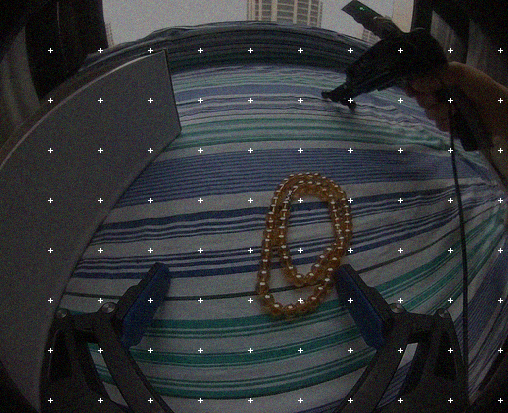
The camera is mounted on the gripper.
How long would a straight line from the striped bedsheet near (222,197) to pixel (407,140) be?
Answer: 276 mm.
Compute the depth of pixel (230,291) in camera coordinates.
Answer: 104 mm.
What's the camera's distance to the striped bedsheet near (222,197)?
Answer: 142 mm.
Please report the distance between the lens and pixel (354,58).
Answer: 403 mm.
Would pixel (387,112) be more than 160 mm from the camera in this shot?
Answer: Yep.
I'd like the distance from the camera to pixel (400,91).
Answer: 402 mm.
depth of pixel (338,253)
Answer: 114 mm.
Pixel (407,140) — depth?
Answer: 208 mm.
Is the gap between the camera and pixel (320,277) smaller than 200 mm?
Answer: Yep.
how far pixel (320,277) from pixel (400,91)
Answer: 677 mm.
